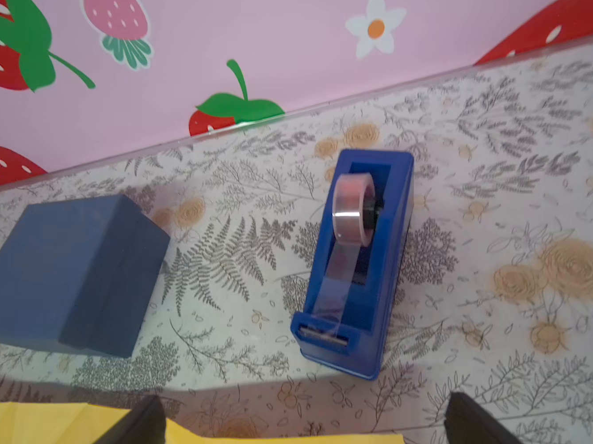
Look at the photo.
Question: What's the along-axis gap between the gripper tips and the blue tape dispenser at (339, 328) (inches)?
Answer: 3.0 inches

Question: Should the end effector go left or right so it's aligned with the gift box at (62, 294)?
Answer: left

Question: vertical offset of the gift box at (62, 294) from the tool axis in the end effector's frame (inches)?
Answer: down 2.2 inches

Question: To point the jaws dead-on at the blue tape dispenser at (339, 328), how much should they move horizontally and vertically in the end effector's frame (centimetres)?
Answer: right 1.9 centimetres, then down 3.3 centimetres

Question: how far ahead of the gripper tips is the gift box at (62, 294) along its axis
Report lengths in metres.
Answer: 0.136 metres

